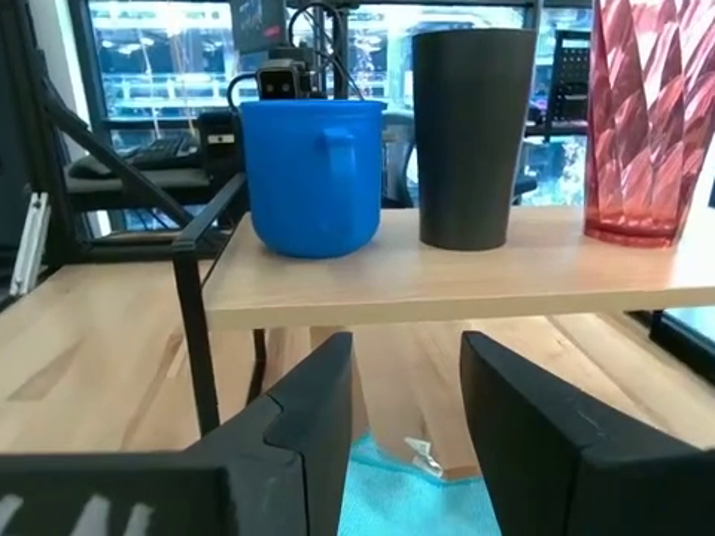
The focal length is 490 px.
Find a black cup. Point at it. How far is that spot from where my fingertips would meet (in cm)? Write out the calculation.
Where the fingertips would meet: pixel (413, 351), depth ~ 10.9 cm
Black cup: pixel (471, 61), depth ~ 26.8 cm
Forward = object depth - fingertip depth = 26.8 - 10.9 = 15.9 cm
Right of the fingertips ~ 4.8 cm
Down from the fingertips ~ -13.4 cm
Total distance = sqrt(forward**2 + right**2 + down**2) = sqrt(15.9**2 + 4.8**2 + (-13.4)**2) = 21.3 cm
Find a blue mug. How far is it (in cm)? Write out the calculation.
Pixel: (313, 139)
Edges: (312, 100), (312, 258)
Apparent span = 258 - 100 = 158 px
Actual span ~ 9.0 cm
Depth = focal length * actual span / apparent span = 490 * 9.0 / 158 = 27.9 cm
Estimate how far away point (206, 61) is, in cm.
350.8
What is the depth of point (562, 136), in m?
2.52
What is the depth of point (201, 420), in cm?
25.3
